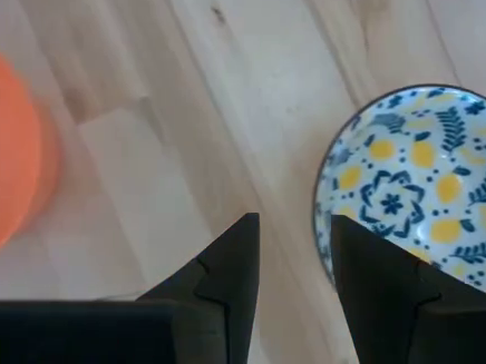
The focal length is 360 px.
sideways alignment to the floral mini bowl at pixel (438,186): 9.4 cm right.
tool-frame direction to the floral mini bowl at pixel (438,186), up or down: Down.
